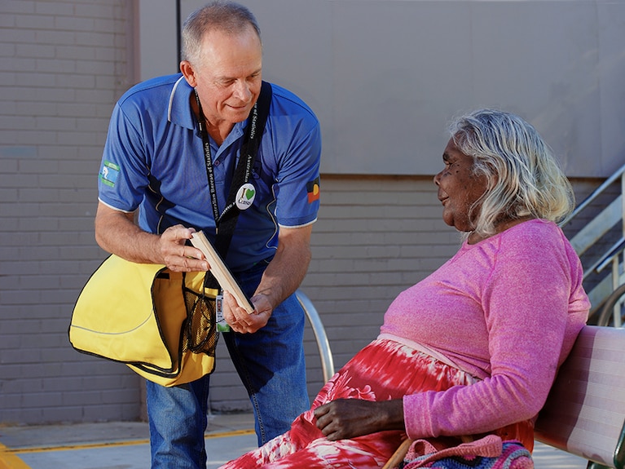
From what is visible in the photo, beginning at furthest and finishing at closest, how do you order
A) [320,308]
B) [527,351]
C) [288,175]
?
[320,308], [288,175], [527,351]

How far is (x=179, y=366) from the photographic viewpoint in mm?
3098

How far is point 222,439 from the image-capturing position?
566cm

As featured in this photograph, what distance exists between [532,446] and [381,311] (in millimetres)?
4391

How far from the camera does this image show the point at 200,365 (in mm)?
3181

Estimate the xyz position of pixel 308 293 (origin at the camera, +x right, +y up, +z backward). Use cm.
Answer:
(-3, -42, -670)

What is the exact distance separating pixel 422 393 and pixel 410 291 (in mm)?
334

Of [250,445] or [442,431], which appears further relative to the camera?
[250,445]

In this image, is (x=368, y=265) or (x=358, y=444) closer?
(x=358, y=444)

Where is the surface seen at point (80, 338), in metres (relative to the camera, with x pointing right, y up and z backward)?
(-0.80, -0.35, -3.22)

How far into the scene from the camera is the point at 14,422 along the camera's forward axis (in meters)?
6.26

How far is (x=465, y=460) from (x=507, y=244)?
1.82ft

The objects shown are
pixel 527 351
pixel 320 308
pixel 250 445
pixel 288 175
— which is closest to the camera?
pixel 527 351

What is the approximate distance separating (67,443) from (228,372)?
4.15ft

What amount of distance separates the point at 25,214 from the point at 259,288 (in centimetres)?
355

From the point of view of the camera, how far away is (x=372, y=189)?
268 inches

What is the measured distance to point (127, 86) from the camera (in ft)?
21.1

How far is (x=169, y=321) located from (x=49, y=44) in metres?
3.75

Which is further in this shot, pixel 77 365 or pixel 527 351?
pixel 77 365

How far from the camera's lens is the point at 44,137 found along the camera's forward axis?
6.27 metres

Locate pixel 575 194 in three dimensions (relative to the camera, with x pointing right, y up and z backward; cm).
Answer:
(203, 31, -721)

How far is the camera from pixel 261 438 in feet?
11.5

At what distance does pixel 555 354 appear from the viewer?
2.26 metres
